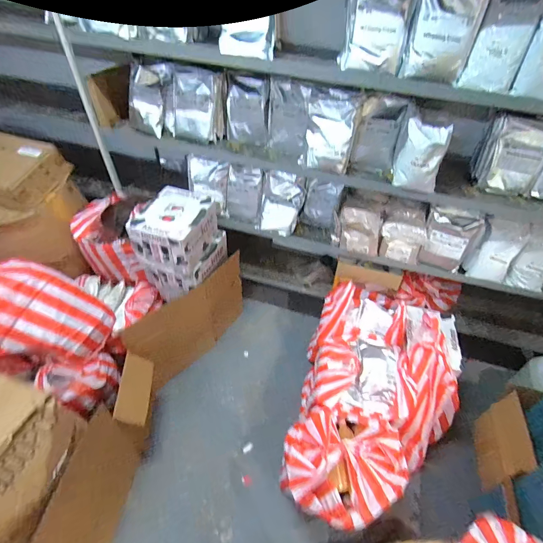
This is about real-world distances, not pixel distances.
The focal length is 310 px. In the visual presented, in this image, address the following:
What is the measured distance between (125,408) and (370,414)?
2.980ft

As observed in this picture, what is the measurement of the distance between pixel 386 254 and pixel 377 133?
0.52 meters

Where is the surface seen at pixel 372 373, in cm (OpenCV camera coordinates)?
(41.7, 41.3, 125.8)

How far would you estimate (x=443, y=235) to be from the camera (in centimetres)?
125.0

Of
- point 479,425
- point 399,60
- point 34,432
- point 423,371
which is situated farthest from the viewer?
point 479,425

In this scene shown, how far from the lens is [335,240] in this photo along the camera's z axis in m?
1.42

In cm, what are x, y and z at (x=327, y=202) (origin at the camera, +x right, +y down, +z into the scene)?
(27.1, -32.8, 145.6)

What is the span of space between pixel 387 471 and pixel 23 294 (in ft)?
4.68

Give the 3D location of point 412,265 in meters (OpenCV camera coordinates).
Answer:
(0.636, -0.027, 1.349)

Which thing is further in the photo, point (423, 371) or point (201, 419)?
point (201, 419)

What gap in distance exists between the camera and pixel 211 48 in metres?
1.27

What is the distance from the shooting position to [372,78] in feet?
3.40

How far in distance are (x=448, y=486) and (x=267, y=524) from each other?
778 mm

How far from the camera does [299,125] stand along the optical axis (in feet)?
4.17

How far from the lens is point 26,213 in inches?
53.71

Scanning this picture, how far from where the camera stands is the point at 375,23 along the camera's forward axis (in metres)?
0.94

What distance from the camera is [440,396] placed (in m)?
1.22

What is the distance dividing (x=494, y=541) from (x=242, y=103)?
67.27 inches

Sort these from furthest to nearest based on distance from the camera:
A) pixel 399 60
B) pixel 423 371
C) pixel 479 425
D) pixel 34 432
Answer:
1. pixel 479 425
2. pixel 423 371
3. pixel 399 60
4. pixel 34 432

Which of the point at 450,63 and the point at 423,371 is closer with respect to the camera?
the point at 450,63

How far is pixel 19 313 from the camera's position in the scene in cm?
118.6

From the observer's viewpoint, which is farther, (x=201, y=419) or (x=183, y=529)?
(x=201, y=419)

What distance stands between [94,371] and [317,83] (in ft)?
4.73
